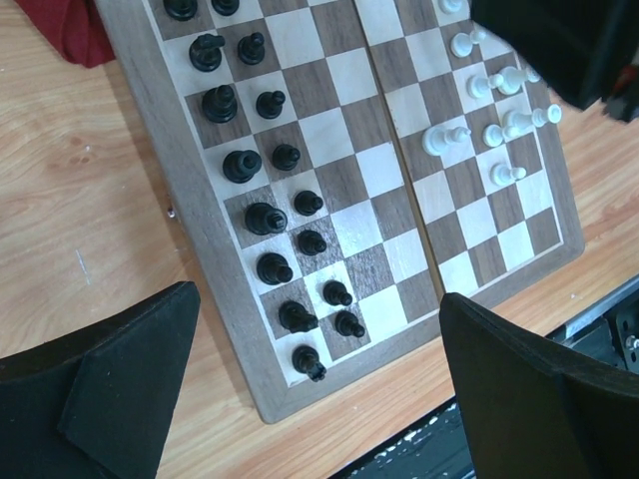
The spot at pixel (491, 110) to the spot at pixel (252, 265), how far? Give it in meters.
0.207 meters
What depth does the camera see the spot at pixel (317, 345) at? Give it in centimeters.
27.9 centimeters
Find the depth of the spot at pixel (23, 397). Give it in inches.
2.5 inches
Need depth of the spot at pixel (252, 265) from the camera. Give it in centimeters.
26.0 centimeters
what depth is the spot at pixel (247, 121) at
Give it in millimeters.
252 millimeters
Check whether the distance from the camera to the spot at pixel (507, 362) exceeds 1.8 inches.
yep
